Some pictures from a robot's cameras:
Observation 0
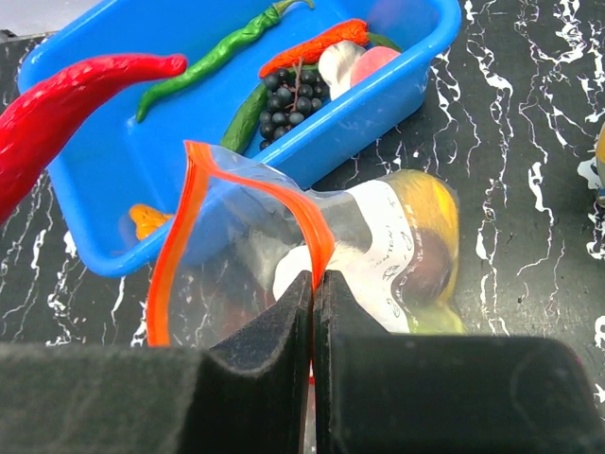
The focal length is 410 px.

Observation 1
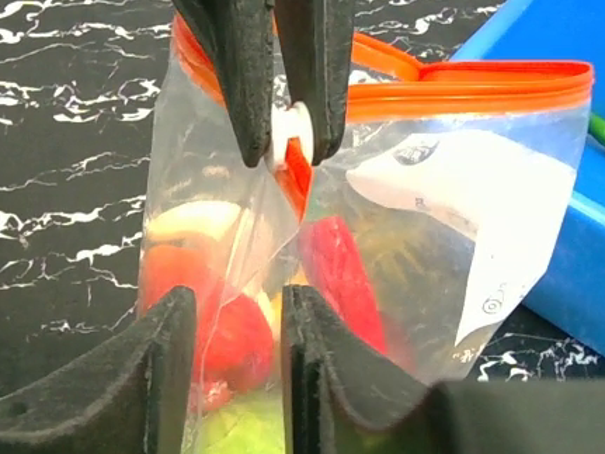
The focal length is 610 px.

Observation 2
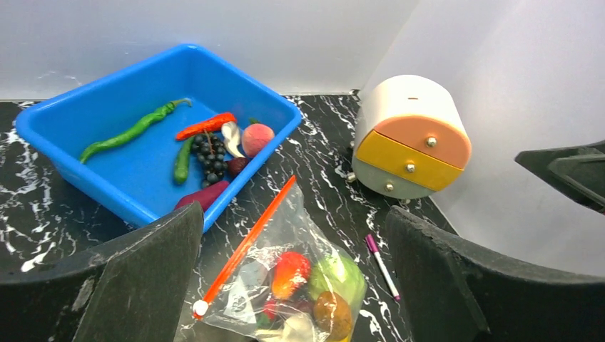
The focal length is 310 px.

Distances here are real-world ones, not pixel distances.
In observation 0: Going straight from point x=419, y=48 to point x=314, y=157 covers 134 mm.
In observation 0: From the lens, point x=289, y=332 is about 90 mm away.
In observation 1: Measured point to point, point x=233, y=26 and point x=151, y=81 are 438 mm apart.
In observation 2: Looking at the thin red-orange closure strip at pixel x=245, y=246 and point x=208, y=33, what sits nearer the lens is the thin red-orange closure strip at pixel x=245, y=246.
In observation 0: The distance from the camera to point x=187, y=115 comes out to 547 mm.
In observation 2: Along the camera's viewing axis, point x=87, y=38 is 572 mm out.
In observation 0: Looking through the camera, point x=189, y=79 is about 542 mm away.
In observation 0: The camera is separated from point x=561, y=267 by 356 mm.
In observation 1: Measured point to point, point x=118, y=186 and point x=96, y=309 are 108 mm apart.
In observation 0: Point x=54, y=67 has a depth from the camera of 484 mm.
